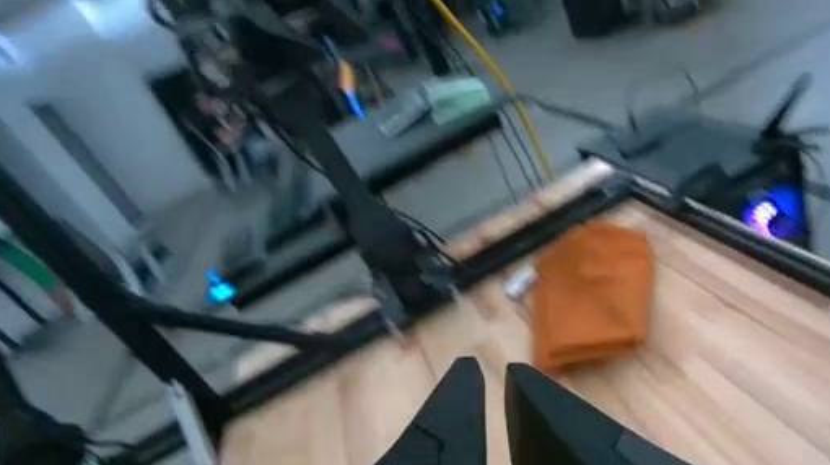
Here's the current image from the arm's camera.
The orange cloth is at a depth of 62.8 cm.
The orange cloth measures 15.1 cm across.
